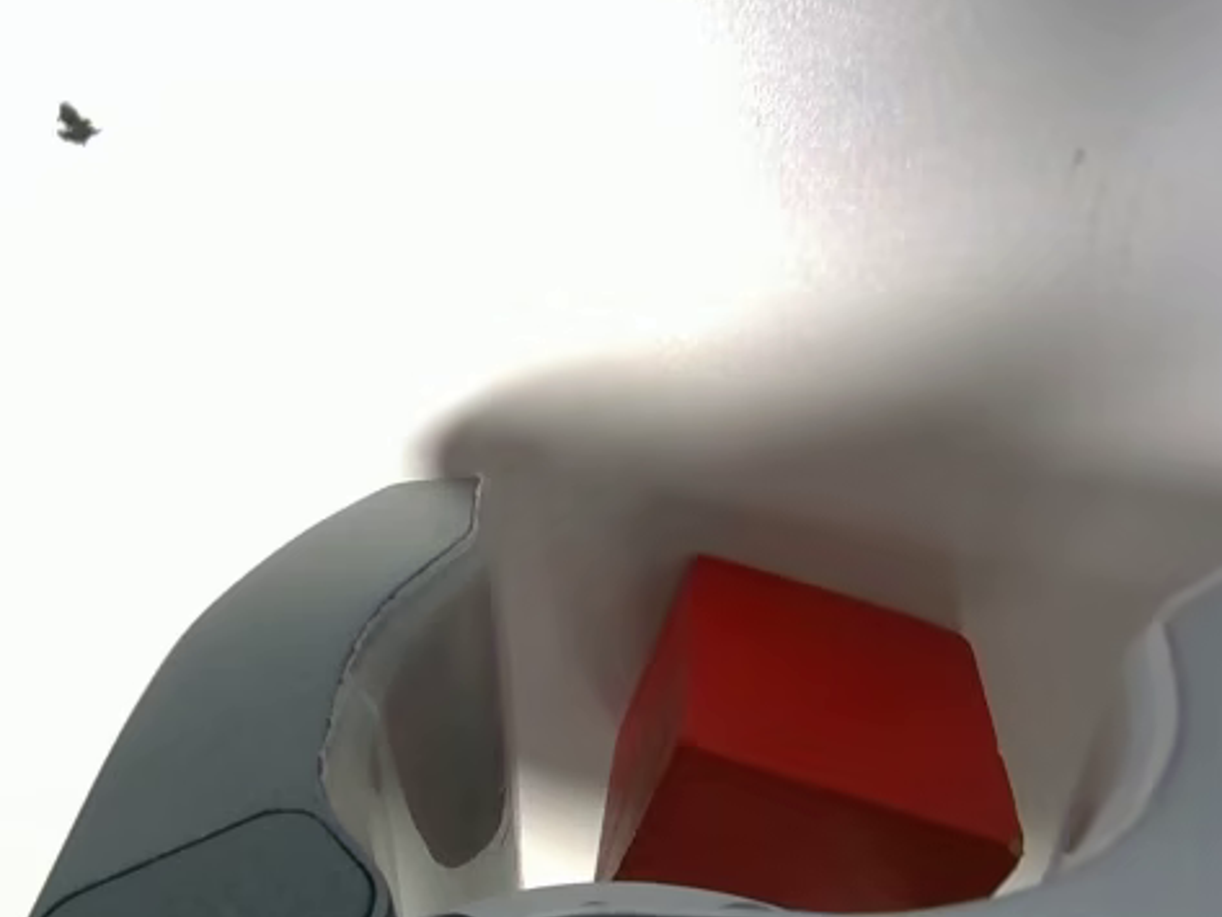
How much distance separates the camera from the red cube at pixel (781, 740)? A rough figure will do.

5 inches

